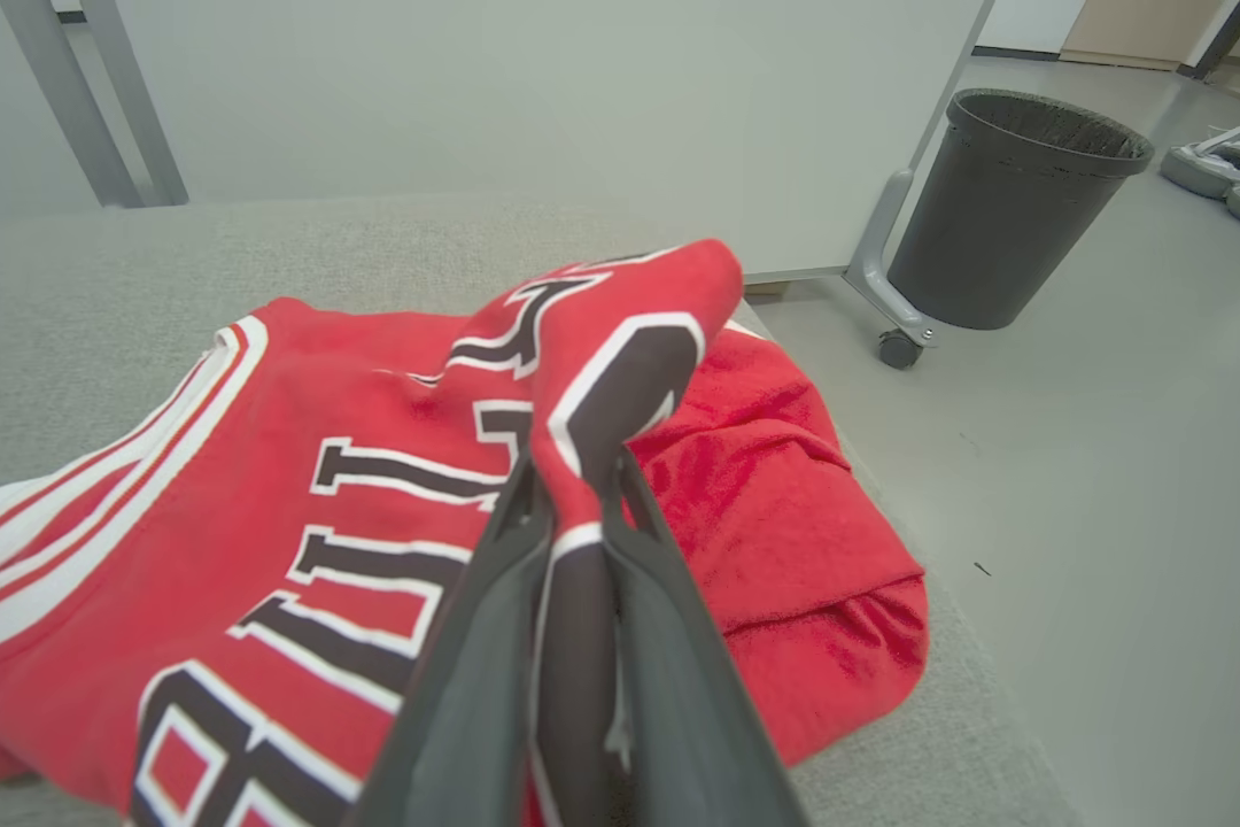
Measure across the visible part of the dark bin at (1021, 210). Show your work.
True size: about 38.1 cm
Edge pixels: (979, 329), (1060, 102)
Size in the image = sqrt((1060 - 979)^2 + (329 - 102)^2) = 241 px
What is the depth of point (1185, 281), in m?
1.163
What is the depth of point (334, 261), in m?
0.311
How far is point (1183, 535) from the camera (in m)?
0.738
